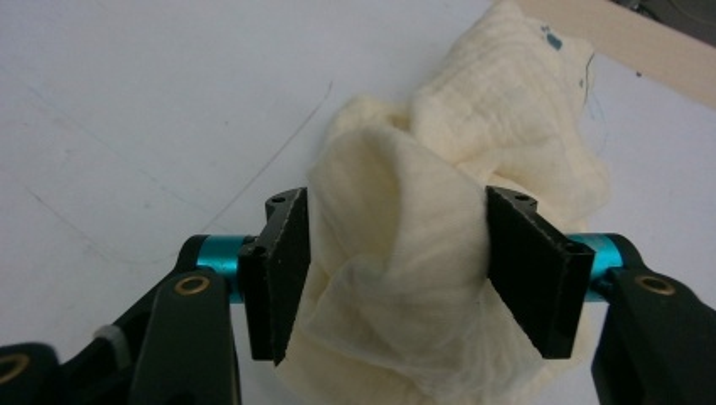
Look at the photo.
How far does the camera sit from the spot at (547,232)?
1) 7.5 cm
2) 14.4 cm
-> 1) 7.5 cm
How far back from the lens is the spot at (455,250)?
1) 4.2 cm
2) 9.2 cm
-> 2) 9.2 cm
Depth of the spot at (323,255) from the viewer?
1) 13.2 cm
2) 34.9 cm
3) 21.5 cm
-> 1) 13.2 cm
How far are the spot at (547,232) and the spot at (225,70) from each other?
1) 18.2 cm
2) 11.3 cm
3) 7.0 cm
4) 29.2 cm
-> 1) 18.2 cm
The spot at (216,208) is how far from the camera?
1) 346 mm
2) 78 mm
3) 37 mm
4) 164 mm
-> 4) 164 mm
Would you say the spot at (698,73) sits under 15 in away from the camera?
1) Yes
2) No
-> 1) Yes
